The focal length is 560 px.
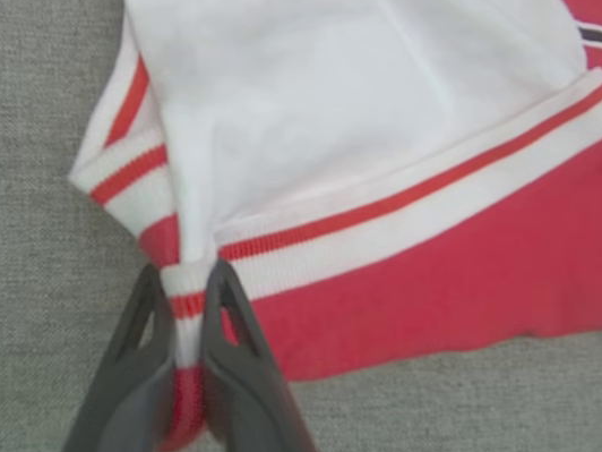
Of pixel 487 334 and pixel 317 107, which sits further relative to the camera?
pixel 487 334

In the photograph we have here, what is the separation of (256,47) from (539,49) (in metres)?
0.082

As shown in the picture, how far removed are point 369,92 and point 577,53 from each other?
77 millimetres

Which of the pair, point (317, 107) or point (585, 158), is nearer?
point (317, 107)

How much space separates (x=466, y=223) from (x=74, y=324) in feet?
0.354

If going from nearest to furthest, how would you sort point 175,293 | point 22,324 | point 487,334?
1. point 175,293
2. point 22,324
3. point 487,334

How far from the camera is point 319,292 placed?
0.141 meters

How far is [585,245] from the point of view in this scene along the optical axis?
186 millimetres

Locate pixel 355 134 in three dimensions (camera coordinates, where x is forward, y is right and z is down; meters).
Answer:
(0.143, 0.013, -0.023)

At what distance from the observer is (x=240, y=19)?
14.5 centimetres

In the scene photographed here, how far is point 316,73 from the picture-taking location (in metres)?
0.140

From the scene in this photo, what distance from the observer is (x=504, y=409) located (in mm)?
172

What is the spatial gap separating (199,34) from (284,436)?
0.350 ft

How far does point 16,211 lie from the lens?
128 millimetres

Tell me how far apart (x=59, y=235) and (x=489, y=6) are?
13.3 cm

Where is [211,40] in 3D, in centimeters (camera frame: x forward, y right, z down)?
(14.0, -2.3, -4.7)

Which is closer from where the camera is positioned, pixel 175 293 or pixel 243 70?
pixel 175 293

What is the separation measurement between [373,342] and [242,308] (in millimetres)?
71

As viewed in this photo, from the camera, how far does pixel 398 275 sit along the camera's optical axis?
153 millimetres

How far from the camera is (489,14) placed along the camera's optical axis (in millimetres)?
167

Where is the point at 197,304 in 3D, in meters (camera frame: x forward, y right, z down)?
(0.091, -0.017, 0.013)

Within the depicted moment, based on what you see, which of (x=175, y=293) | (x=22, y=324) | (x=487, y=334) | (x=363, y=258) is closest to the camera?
(x=175, y=293)

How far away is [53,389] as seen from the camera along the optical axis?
126 millimetres
